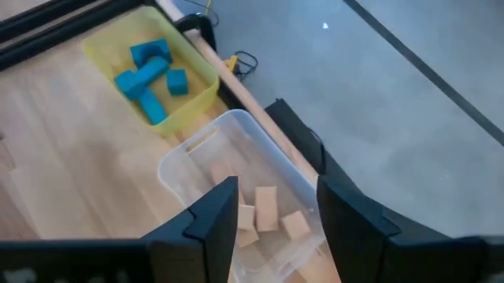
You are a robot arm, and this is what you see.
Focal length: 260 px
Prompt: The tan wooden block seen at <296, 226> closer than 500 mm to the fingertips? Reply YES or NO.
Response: YES

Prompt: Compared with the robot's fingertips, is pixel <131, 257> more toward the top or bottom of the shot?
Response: bottom

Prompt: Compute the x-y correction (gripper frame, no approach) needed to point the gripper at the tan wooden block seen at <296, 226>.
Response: right by 43 mm, down by 173 mm

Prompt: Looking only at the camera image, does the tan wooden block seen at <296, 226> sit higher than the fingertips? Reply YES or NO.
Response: NO

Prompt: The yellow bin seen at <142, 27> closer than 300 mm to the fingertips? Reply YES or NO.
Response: NO

